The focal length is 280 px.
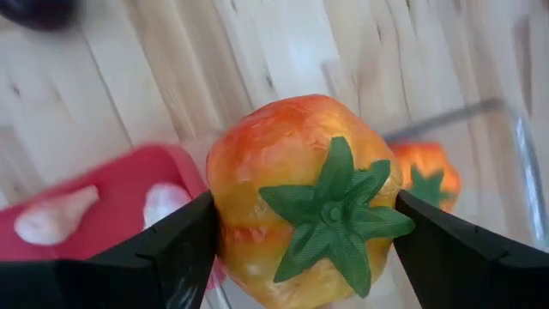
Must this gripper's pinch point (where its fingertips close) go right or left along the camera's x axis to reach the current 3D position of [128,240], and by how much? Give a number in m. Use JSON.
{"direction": "left", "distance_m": 0.046}

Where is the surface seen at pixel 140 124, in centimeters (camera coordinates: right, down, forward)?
(-13.2, -3.2, 26.7)

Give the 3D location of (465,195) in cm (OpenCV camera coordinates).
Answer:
(20.5, 4.2, 30.3)

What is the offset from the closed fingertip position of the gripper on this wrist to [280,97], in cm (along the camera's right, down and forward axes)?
(-0.8, -7.7, 16.4)

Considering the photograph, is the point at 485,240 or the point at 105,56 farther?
the point at 105,56

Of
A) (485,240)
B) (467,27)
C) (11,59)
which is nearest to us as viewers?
(485,240)

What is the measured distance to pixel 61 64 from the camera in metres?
0.254

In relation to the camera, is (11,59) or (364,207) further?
(11,59)

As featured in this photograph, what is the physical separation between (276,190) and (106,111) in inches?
9.76

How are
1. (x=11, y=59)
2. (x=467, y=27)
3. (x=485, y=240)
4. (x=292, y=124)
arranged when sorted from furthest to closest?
1. (x=467, y=27)
2. (x=11, y=59)
3. (x=292, y=124)
4. (x=485, y=240)

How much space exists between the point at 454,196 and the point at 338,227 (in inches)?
7.71

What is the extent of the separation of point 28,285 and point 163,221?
1.62 inches

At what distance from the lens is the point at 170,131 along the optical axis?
270 mm

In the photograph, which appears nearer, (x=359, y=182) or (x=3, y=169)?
(x=359, y=182)

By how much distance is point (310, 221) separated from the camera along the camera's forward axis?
8.4cm

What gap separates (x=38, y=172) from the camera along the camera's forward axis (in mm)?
267

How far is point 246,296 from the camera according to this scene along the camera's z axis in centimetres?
30.2

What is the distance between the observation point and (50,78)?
25.5 cm

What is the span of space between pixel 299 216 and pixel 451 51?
28.7cm

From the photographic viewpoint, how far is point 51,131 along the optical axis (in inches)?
10.32

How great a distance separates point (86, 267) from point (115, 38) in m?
0.276

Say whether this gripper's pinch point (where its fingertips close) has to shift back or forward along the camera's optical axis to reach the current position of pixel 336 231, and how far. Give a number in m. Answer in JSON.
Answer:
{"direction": "back", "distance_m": 0.026}

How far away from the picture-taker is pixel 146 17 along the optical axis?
254 mm

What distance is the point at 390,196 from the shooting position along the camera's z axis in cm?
9.3

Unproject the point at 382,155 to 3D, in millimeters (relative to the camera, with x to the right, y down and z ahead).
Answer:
(35, 0, 93)

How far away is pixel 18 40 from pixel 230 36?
189mm

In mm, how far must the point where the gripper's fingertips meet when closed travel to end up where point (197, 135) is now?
191
